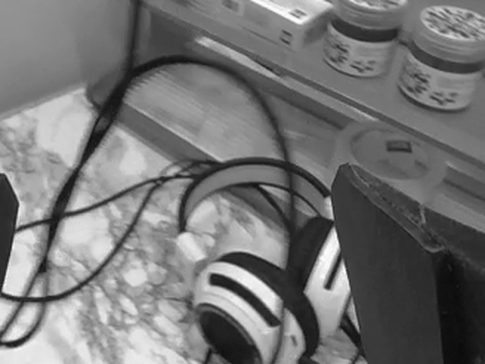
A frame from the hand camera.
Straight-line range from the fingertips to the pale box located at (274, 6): 17.3 in.
